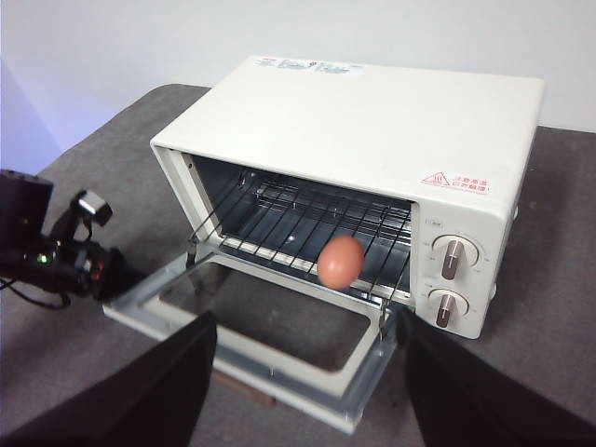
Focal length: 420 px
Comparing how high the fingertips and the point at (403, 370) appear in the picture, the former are higher.
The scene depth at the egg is 0.423 meters.
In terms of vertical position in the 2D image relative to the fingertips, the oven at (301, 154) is further up.
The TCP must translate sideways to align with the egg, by 0.035 meters right.
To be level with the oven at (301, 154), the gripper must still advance 0.284 meters.
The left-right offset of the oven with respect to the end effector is 0.004 meters left.
